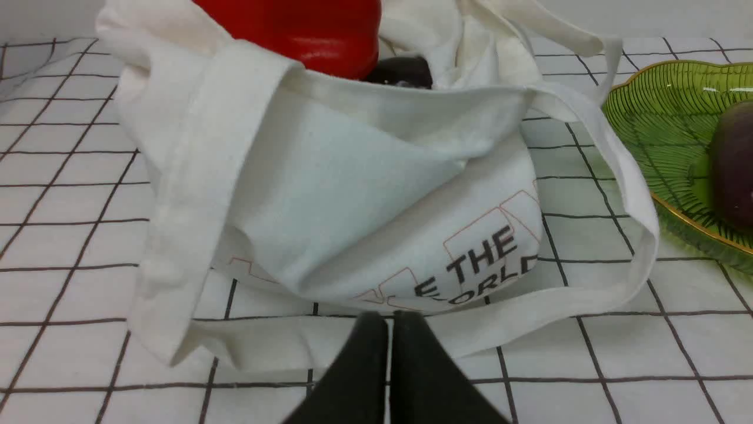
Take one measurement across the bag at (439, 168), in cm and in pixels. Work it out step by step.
Actual size ~ 19.6 cm
Edge pixels: (155, 188), (630, 156)
Size in the image = sqrt((630 - 155)**2 + (188 - 156)**2) = 476 px
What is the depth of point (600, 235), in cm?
33.6
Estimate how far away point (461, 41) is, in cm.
28.2
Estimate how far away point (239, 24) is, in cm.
21.7
